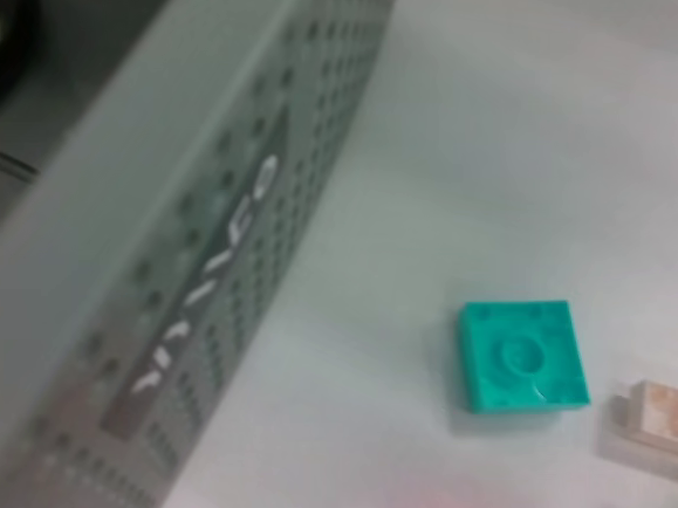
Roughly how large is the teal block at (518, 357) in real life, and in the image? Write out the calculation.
Actual size ~ 3.3 cm
Edge pixels: (462, 359), (579, 355)
Size in the image = sqrt((579 - 462)**2 + (359 - 355)**2) = 117 px
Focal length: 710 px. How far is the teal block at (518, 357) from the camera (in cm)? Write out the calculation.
Distance from the camera = focal length * actual size / size in the image = 710 * 3.3 / 117 = 20.0 cm
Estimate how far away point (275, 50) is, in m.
0.094
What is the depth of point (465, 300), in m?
0.226
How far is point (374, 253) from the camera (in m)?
0.229
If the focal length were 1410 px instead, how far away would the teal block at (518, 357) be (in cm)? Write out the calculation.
Distance from the camera = focal length * actual size / size in the image = 1410 * 3.3 / 117 = 39.8 cm
